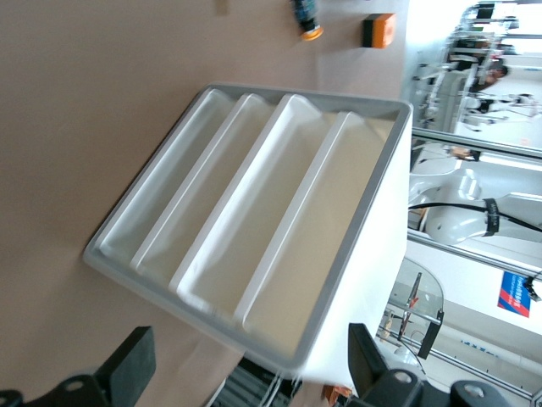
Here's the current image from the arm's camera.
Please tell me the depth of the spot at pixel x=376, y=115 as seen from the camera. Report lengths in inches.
14.0

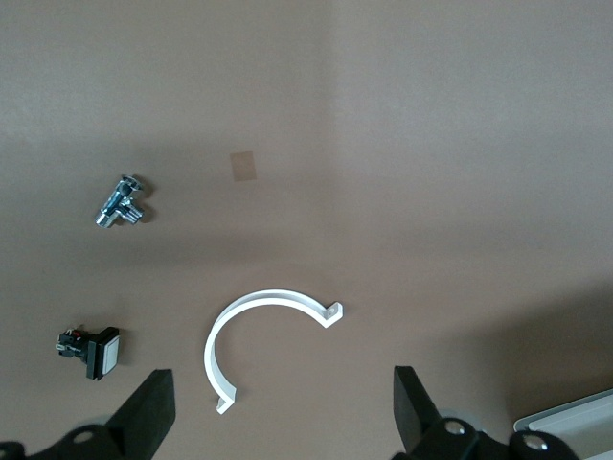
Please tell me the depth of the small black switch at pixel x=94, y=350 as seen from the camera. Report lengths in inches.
16.0

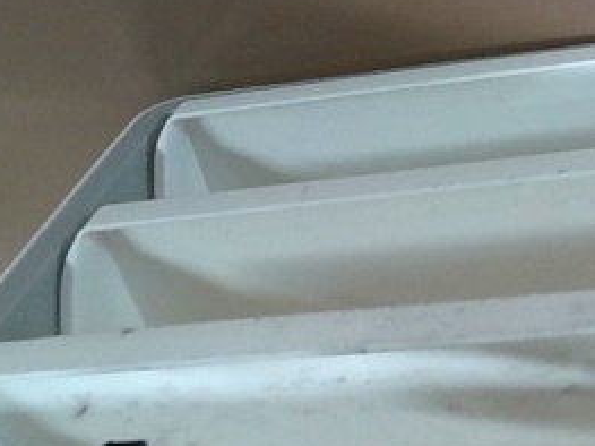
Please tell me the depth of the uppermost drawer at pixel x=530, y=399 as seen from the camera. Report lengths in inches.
6.9

